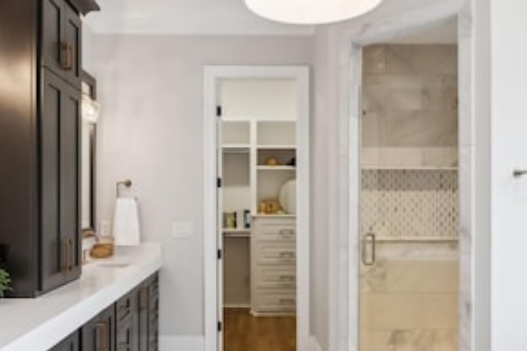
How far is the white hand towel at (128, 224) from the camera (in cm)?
437.5
